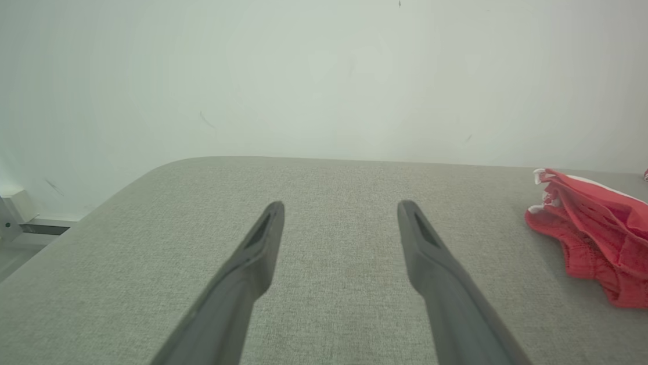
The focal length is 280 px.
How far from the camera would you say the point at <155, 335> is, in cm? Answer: 20.2 cm
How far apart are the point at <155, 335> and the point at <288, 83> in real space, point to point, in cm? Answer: 52.1 cm
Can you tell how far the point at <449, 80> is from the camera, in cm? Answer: 58.3 cm
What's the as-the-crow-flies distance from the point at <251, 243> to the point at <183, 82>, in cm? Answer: 64.7 cm
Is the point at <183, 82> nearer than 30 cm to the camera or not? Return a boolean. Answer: False
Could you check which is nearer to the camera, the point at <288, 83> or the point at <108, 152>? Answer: The point at <288, 83>
